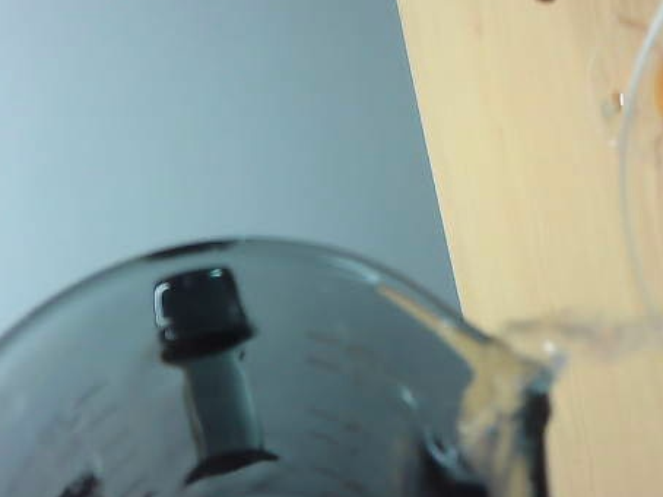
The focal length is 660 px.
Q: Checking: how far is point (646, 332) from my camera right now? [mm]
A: 427 mm.
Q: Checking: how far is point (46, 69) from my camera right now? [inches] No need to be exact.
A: 27 in.
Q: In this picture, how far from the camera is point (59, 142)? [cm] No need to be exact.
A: 67 cm.
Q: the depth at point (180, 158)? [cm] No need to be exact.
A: 70 cm.
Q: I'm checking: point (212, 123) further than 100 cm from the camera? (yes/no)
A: No.
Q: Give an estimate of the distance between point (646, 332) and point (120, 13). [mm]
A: 588 mm.
